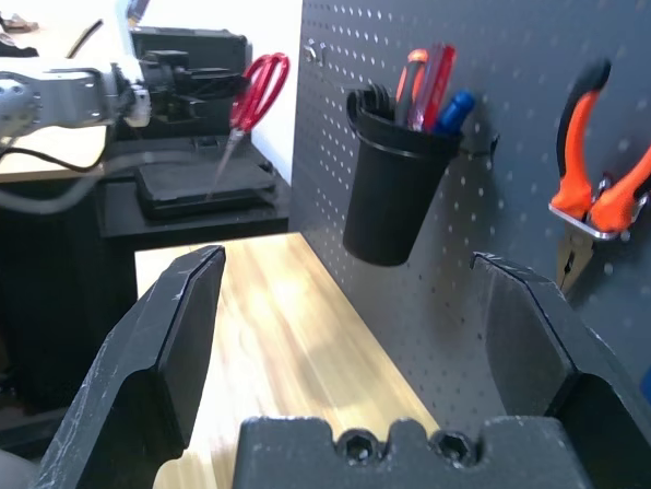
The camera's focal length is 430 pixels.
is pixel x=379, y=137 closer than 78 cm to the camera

Yes

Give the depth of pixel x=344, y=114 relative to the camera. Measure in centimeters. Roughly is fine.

Pixel x=344, y=114 lies at roughly 59 cm from the camera.

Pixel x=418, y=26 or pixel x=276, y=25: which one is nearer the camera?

Of pixel x=418, y=26 and pixel x=276, y=25, the lower depth value goes to pixel x=418, y=26.

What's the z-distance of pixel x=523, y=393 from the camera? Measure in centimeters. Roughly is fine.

Pixel x=523, y=393 appears at a camera distance of 9 cm.

